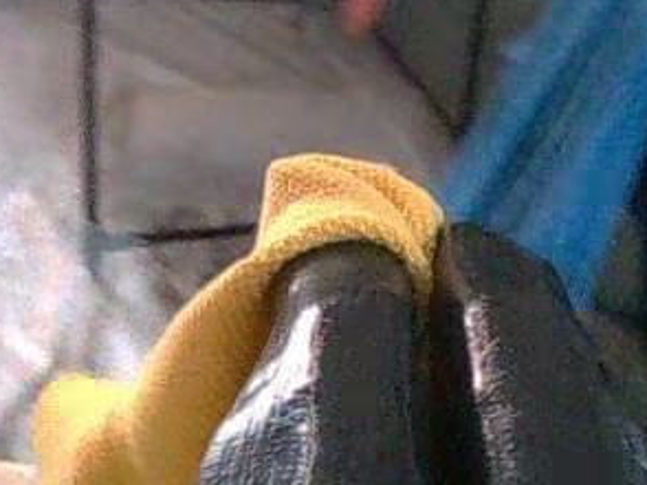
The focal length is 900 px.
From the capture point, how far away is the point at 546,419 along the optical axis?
62mm

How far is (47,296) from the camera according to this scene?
1035mm

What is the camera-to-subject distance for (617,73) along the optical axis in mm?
660

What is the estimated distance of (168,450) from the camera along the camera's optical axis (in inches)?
3.69

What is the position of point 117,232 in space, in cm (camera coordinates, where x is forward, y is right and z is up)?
(114.0, -25.9, 1.3)

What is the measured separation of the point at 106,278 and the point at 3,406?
209 mm

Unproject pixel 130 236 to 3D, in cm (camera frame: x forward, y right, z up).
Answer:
(110.2, -23.5, 0.7)

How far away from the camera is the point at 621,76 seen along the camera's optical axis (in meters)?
0.654

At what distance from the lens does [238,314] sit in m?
0.087

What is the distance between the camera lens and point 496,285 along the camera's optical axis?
0.247 feet

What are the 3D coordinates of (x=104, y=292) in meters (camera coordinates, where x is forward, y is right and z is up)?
(1.060, -0.256, -0.057)

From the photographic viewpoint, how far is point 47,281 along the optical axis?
1.055m

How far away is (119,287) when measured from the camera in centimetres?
107.2
